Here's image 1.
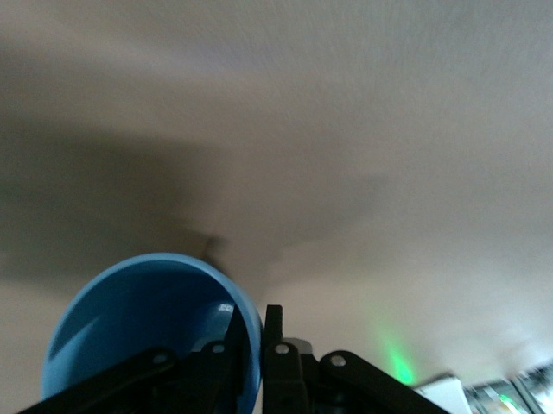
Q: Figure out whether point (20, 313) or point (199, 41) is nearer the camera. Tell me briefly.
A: Checking point (199, 41) against point (20, 313), the one with less depth is point (199, 41).
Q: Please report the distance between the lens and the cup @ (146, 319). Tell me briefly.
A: The estimated depth of the cup @ (146, 319) from the camera is 164 millimetres.
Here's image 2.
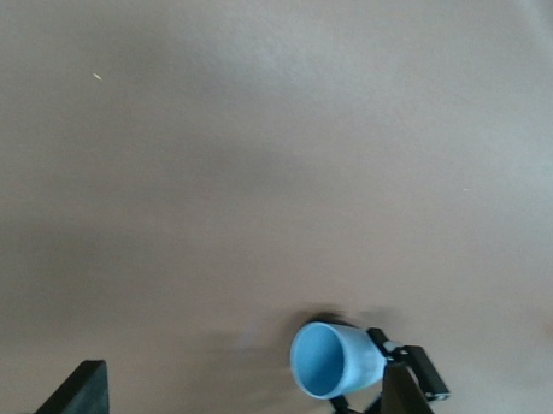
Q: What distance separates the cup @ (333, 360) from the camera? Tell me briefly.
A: The z-distance from the camera to the cup @ (333, 360) is 528 millimetres.
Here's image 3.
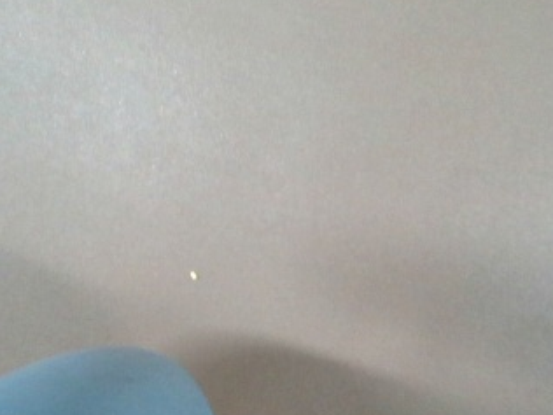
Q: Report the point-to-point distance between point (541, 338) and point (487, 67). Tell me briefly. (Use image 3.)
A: Measured point to point, point (541, 338) and point (487, 67) are 104 millimetres apart.
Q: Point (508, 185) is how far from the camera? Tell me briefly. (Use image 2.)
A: Seen from the camera, point (508, 185) lies at a depth of 599 millimetres.
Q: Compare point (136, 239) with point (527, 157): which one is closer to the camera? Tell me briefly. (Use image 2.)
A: Measured from the camera, the closer of point (136, 239) and point (527, 157) is point (136, 239).
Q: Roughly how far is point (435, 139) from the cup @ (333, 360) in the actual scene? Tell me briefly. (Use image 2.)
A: The distance from point (435, 139) to the cup @ (333, 360) is 269 millimetres.
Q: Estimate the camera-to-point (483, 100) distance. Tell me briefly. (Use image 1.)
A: In camera coordinates, point (483, 100) has a depth of 152 millimetres.
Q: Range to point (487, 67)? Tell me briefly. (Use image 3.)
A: The estimated depth of point (487, 67) from the camera is 259 millimetres.
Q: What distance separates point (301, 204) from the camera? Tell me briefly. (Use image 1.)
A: Measured from the camera, point (301, 204) is 172 millimetres away.
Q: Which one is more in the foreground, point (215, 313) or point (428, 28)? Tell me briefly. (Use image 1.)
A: Out of point (215, 313) and point (428, 28), closest to the camera is point (428, 28).
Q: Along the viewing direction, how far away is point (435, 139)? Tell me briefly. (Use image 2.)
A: In camera coordinates, point (435, 139) has a depth of 497 millimetres.
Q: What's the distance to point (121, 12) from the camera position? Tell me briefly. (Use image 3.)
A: The estimated depth of point (121, 12) from the camera is 268 millimetres.
